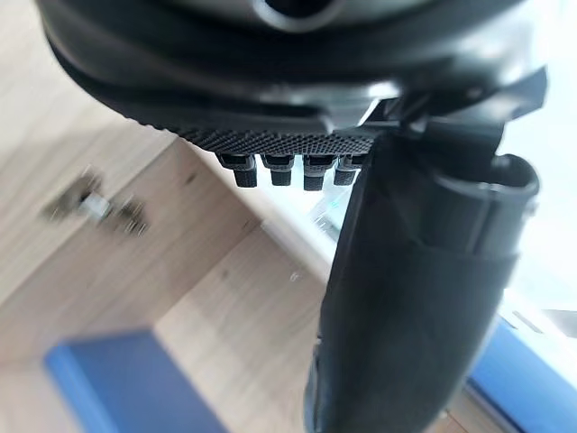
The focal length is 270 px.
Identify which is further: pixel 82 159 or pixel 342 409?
pixel 82 159

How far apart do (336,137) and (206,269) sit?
1.419 feet

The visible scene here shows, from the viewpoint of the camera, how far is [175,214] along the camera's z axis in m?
0.324

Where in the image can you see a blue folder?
(125, 382)

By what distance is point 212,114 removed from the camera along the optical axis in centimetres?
5.1

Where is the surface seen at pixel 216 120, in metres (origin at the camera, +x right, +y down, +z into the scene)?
(-0.017, -0.022, 0.053)

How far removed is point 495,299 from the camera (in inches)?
1.93

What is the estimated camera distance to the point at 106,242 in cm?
28.2

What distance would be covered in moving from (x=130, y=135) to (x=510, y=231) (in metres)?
0.274

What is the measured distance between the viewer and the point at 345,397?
0.064 m

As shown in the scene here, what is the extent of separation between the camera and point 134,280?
1.181ft

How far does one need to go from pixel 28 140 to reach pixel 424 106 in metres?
0.259

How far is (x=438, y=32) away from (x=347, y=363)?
0.064 m

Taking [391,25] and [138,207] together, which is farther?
[138,207]

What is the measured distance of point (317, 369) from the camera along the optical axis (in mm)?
71

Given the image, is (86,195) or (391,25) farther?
(86,195)

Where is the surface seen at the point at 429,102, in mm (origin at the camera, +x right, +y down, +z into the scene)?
(22, -22, 47)

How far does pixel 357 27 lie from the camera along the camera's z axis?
0.125ft
